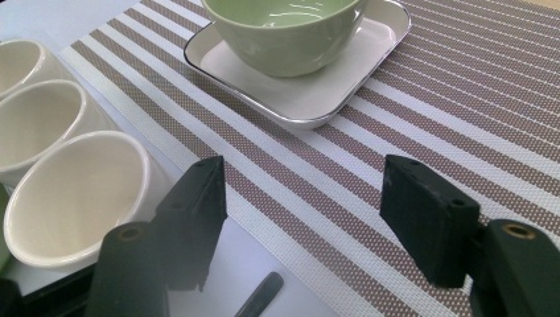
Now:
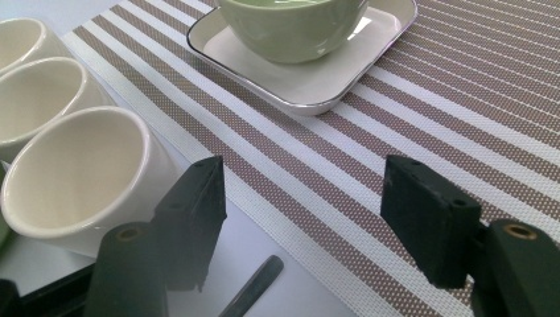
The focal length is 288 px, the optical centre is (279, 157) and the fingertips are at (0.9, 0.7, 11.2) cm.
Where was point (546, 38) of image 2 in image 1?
[538, 48]
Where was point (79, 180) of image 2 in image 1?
[81, 206]
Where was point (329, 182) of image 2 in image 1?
[326, 196]
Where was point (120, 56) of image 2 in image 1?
[118, 70]
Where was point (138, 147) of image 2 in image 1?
[137, 172]
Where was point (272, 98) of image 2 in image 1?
[270, 113]
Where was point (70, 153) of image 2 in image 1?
[71, 178]
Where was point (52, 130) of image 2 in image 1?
[53, 156]
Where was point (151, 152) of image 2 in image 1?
[150, 175]
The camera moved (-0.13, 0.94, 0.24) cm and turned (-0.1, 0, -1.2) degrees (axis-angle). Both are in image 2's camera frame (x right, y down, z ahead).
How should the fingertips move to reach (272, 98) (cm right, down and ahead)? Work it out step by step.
Same point in image 1: (270, 113)
Lens distortion: small
With the camera's turn undone = (270, 113) rotated by (0.1, 0, 1.2) degrees = (271, 112)
Disparity in y = 112 - 98 = 14 px
Pixels from centre = 112 - 157 = -45 px
Depth = (focal length * move down - pixels from centre * move ahead) / disparity = (288 * 0.94 - (-45) * 0.24) / 14 = (270.72 - (-10.8)) / 14 = 281.52 / 14 = 20.1 cm
Right of the camera = (x - centre x) * depth / focal length = (272 - 279) * 20.1 / 288 = -0.5 cm
Down from the camera = (y - centre y) * depth / focal length = (98 - 157) * 20.1 / 288 = -4.1 cm
Offset = (right, down, depth) - fingertips = (-0.5, -4.1, 20.1) - (0.9, 0.7, 11.2) = (-1.4, -4.8, 8.9) cm
Would the fingertips close on that exact spot? no
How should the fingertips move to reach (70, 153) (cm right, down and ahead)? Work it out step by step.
Same point in image 1: (71, 178)
Lens distortion: small
With the camera's turn undone = (71, 178) rotated by (0.1, 0, 1.2) degrees = (71, 173)
Disparity in y = 173 - 153 = 20 px
Pixels from centre = 173 - 157 = 16 px
Depth = (focal length * move down - pixels from centre * move ahead) / disparity = (288 * 0.94 - 16 * 0.24) / 20 = (270.72 - 3.84) / 20 = 266.88 / 20 = 13.3 cm
Right of the camera = (x - centre x) * depth / focal length = (70 - 279) * 13.3 / 288 = -9.7 cm
Down from the camera = (y - centre y) * depth / focal length = (153 - 157) * 13.3 / 288 = -0.2 cm
Offset = (right, down, depth) - fingertips = (-9.7, -0.2, 13.3) - (0.9, 0.7, 11.2) = (-10.6, -0.9, 2.1) cm
Would the fingertips close on that exact spot? no
